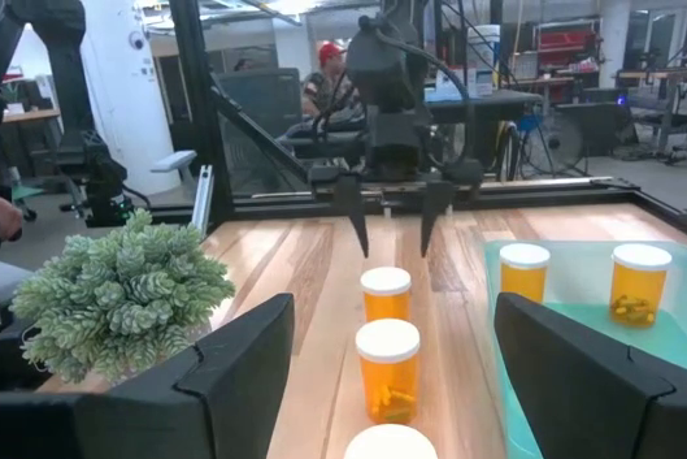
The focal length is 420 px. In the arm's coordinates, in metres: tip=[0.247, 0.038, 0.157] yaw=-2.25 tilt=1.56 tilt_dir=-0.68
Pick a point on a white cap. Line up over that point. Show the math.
White cap: at (390, 446)
Spot straight below the gripper: below the picture
Error right in the picture ≈ 0.003 m
Error up in the picture ≈ 0.065 m
Picture right, in the arm's axes = (cos(yaw), sin(yaw)) = (cos(-2.25), sin(-2.25)) = (-0.628, -0.778)
Picture up, in the arm's axes = (-sin(yaw), cos(yaw)) = (0.778, -0.628)
Move = error right × picture right + error up × picture up = 0.003 × (-0.628, -0.778) + 0.065 × (0.778, -0.628) = (0.049, -0.043) m
New position = tip + move = (0.247, 0.038) + (0.049, -0.043) = (0.296, -0.005) m
Length of the move = √(0.049² + (-0.043)²) = 0.065 m
Lined up before the move (within 0.02 m)? 0.065 ≥ 0.02, so no
